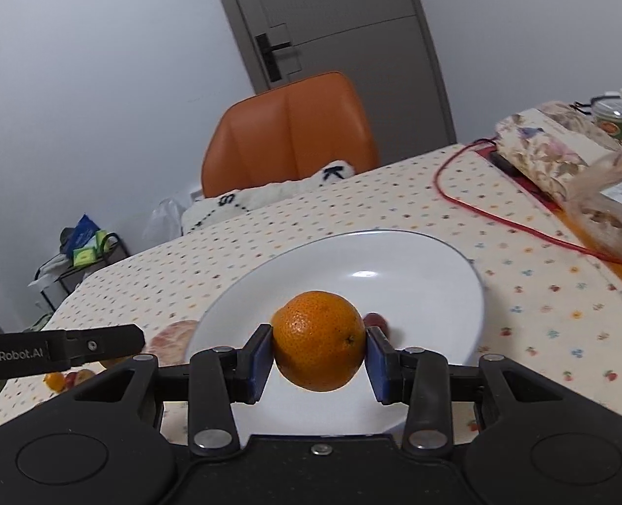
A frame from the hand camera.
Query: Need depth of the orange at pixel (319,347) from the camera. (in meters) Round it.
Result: around 0.12 m
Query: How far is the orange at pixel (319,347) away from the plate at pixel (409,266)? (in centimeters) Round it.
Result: around 17 cm
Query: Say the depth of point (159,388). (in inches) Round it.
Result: around 3 in
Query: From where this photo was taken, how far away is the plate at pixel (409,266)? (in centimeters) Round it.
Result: around 28 cm
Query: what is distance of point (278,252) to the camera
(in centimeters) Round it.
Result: around 43 cm
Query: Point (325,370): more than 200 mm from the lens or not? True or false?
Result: false
